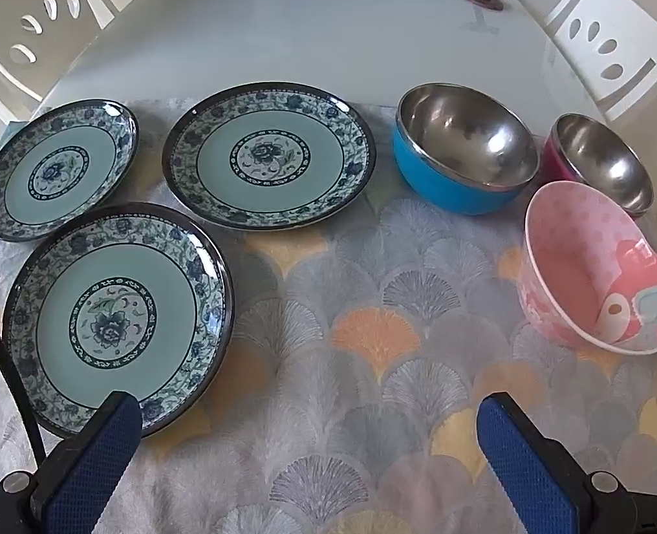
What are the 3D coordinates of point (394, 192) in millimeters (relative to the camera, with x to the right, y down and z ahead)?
(55, -61, 322)

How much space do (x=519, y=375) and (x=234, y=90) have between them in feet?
1.14

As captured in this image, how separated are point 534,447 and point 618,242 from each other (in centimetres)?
28.0

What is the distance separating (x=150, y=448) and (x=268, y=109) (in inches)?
11.96

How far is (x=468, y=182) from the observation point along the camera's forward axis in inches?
10.15

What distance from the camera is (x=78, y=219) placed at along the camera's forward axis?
26.3 centimetres

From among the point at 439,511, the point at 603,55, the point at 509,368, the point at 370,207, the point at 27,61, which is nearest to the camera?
the point at 439,511

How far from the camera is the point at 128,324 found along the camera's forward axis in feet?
0.80

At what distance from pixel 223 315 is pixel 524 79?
516mm

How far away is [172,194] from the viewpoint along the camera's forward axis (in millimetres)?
301

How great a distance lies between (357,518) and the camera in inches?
7.82

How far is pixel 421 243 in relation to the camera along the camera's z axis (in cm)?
29.9

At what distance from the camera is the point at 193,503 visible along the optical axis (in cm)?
19.4

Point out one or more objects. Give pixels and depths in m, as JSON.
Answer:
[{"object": "desk", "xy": [301, 19], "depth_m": 0.493}, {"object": "patterned cloth", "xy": [366, 439], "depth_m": 0.224}, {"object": "blue bowl", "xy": [466, 158], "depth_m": 0.319}, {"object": "pink bowl", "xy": [599, 271], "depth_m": 0.285}, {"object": "small red bowl", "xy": [602, 161], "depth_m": 0.322}]

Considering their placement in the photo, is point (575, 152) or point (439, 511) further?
point (575, 152)

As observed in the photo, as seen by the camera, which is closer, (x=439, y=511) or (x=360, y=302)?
(x=439, y=511)

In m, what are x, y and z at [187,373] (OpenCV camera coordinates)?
(-0.086, 0.065, 0.227)

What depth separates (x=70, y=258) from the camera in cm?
25.8
